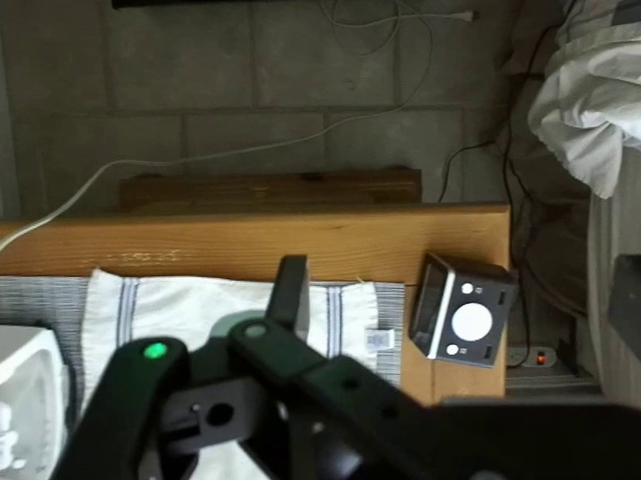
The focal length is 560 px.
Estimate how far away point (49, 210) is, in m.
1.263
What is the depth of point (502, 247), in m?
0.619
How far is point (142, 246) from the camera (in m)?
0.611
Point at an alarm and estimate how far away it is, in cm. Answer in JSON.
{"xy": [472, 323], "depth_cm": 56.2}
